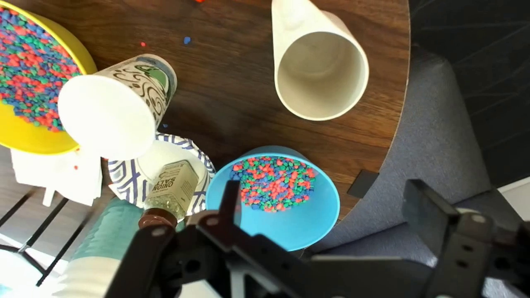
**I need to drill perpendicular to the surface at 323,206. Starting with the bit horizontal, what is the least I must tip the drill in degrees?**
19

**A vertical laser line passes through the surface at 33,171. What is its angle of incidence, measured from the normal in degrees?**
2

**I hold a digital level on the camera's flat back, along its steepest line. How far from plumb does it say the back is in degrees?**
55

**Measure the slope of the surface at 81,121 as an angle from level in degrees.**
3

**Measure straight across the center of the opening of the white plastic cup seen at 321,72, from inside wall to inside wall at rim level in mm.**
79

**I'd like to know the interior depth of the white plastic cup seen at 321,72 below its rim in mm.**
97

